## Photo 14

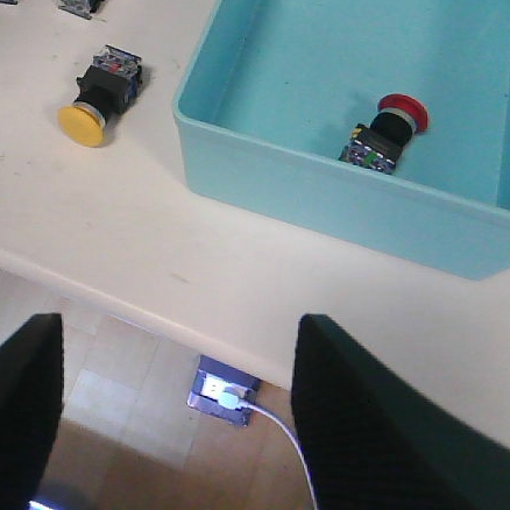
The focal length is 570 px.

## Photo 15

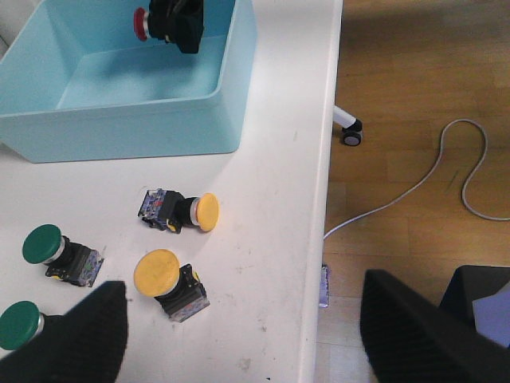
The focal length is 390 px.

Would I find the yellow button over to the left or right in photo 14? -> left
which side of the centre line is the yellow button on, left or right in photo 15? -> left
